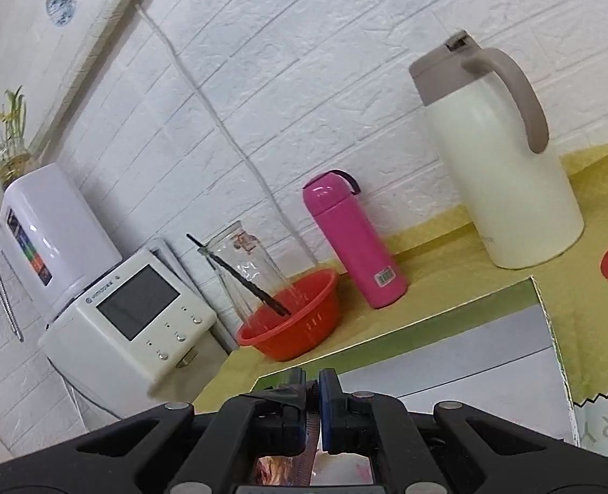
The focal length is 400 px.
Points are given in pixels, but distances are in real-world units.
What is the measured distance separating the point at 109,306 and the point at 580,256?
0.753 meters

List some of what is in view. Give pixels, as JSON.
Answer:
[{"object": "water dispenser", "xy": [122, 316]}]

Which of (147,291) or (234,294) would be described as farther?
(147,291)

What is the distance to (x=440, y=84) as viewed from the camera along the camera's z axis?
0.380 meters

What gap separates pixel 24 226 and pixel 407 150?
73.3 centimetres

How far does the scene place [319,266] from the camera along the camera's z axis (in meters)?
0.680

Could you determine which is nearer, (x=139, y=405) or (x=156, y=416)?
(x=156, y=416)

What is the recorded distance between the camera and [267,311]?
611 millimetres

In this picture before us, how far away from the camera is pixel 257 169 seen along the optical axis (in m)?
0.654

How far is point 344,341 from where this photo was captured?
1.727ft

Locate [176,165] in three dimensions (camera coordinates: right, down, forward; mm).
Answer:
(-239, -156, 722)

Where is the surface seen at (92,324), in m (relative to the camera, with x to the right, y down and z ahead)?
(-0.393, 0.137, 0.658)

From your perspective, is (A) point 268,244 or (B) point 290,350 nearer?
(B) point 290,350

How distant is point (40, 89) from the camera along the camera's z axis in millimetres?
796

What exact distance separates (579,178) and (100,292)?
81.1 centimetres

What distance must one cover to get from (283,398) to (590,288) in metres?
0.330

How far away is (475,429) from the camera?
76 mm

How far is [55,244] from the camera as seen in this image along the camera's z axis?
69.0cm
